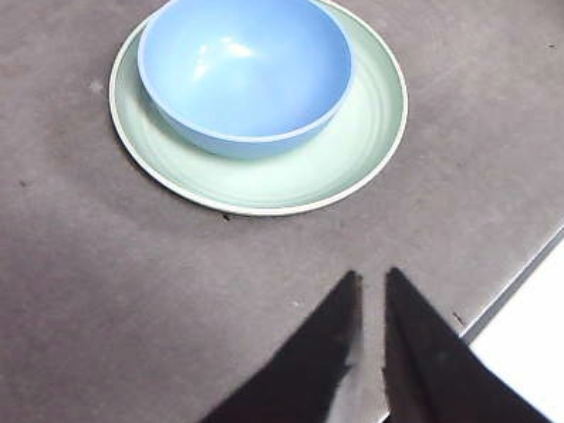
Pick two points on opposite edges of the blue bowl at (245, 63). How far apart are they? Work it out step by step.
Actual size ≈ 13.8 cm
Opposite edges: (139, 69), (351, 69)
Size in the image = 351 - 139 = 212 px
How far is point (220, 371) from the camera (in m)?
0.36
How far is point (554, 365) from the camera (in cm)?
39.5
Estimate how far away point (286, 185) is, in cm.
42.8
